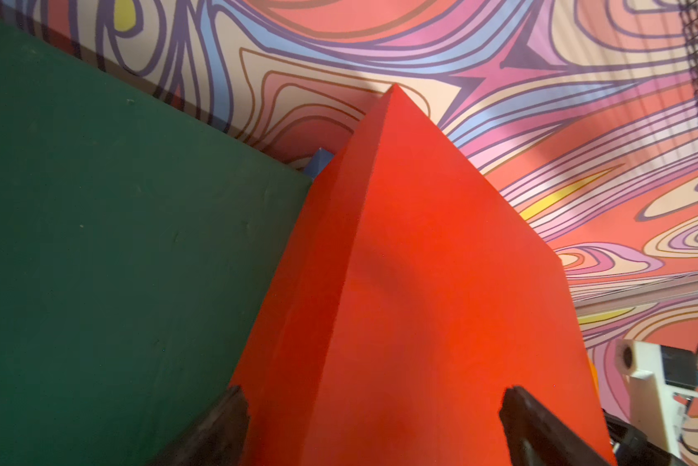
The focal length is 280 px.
Distance between end-effector fingertips and the red shoebox at 403,279 (mm)? A rough figure will do. Format: JSON
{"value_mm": 57}
Distance between end-effector fingertips and the green shoebox at 125,236 (mm)? A rough figure will do. Format: JSON
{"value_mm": 168}
